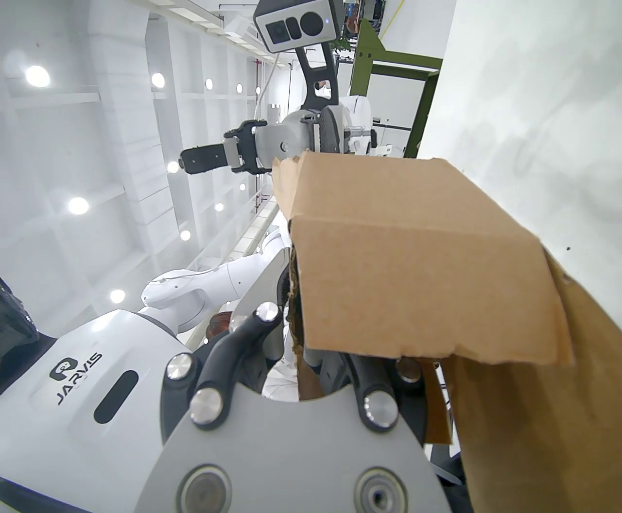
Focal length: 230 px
is the surface at (468, 170) further away than 50 cm from cam
Yes or no?
no
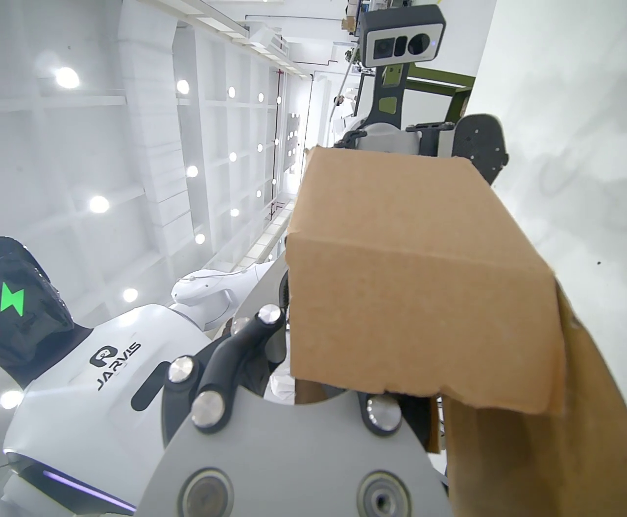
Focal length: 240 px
is the surface at (269, 105) further away than 500 cm from cam
Yes or no?
yes
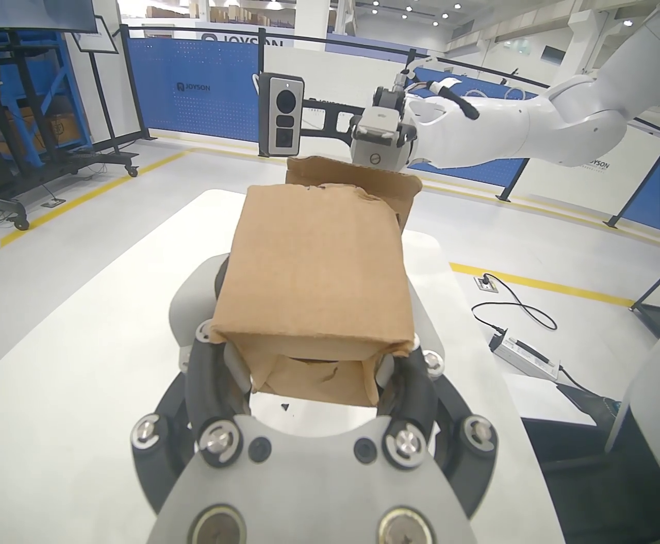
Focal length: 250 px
is the surface at (199, 480) further away than 3 cm from cam
Yes or no?
yes
